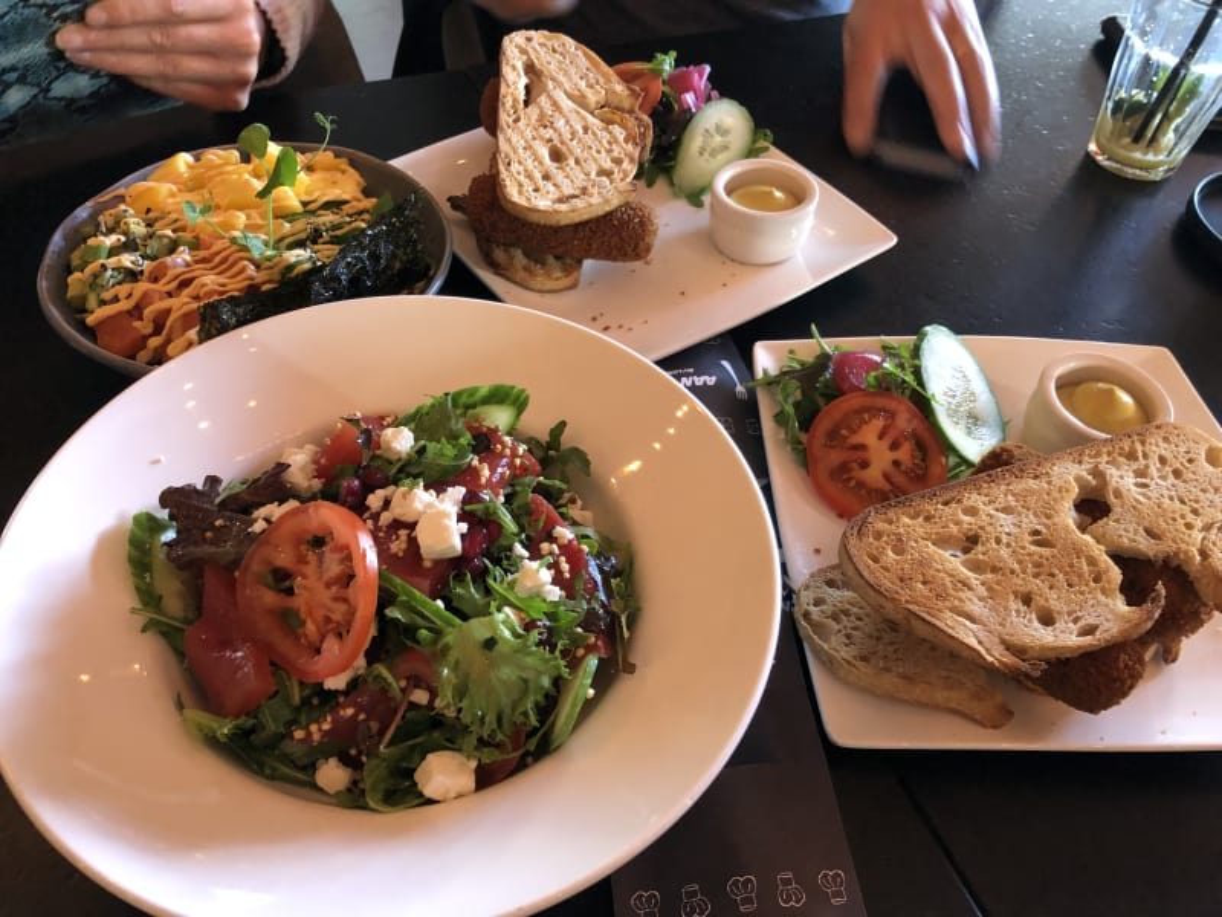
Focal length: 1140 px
<question>How wide is the sandwich with bread top at column 559, row 164, for grasping purposes?
A) 105 mm B) 225 mm</question>
<answer>A) 105 mm</answer>
<question>What's the minimum gripper opening that fits around the sliced tomato at column 310, row 590?
A) 63 mm B) 29 mm</question>
<answer>A) 63 mm</answer>
<question>What's the span of the dark ceramic bowl at column 106, row 199 along its longest direction?
A) 340 mm B) 199 mm C) 68 mm D) 116 mm</question>
<answer>B) 199 mm</answer>
<question>Report the longest visible dimension of the white rectangular plate at column 671, row 271.
A) 2838 mm B) 1307 mm C) 602 mm D) 277 mm</question>
<answer>D) 277 mm</answer>
<question>How far off is the white rectangular plate at column 671, row 271 from the dark ceramic bowl at column 106, row 199?
A) 297 mm B) 143 mm</question>
<answer>A) 297 mm</answer>
